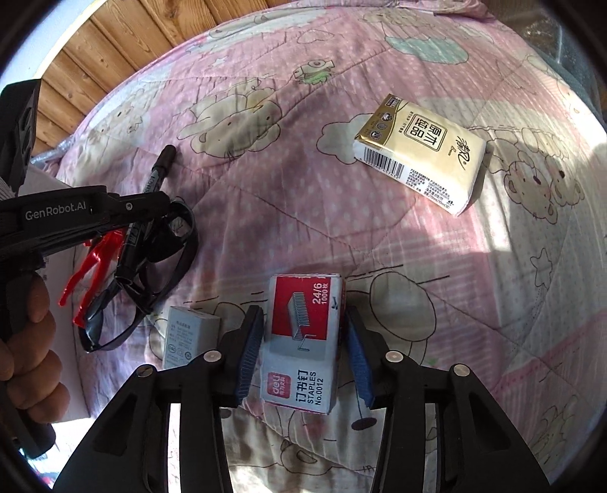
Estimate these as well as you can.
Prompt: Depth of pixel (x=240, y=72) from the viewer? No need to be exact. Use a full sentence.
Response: Seen from the camera, pixel (x=240, y=72) lies at a depth of 8 inches.

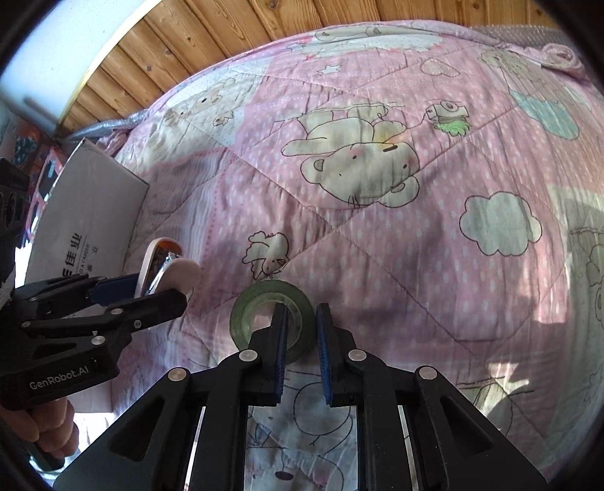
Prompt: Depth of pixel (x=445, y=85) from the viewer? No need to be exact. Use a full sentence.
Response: Seen from the camera, pixel (x=445, y=85) lies at a depth of 6 inches.

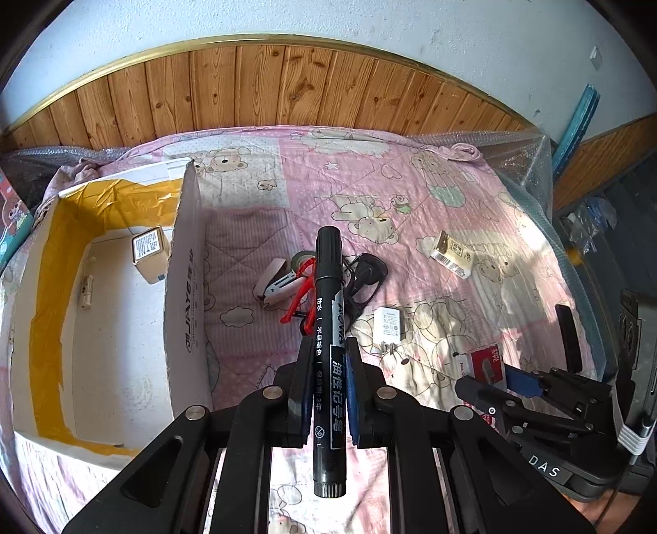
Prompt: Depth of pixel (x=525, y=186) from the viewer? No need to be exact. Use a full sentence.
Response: Seen from the camera, pixel (x=525, y=186) lies at a depth of 27 inches.

